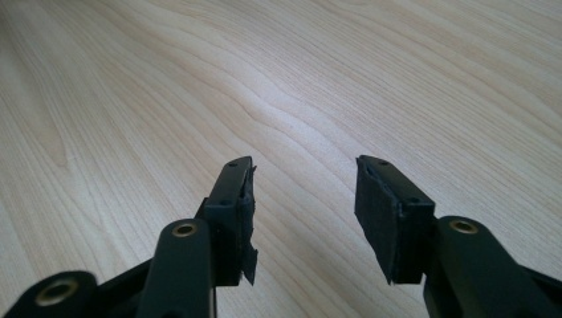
Please determine how far apart the spot at pixel [548, 260] and the spot at pixel [23, 195] are.
1. 153 millimetres
2. 973 millimetres
3. 526 millimetres
4. 284 millimetres

4

Is it the case that the spot at pixel [428, 249] lies farther from the camera than the spot at pixel [548, 260]?
1. No
2. Yes

1

Range to the spot at pixel [294, 235]?
1. 215 millimetres
2. 148 millimetres
3. 102 millimetres

2

Does the spot at pixel [267, 126] fall at a range of less than 300 millimetres from the camera?
1. No
2. Yes

2

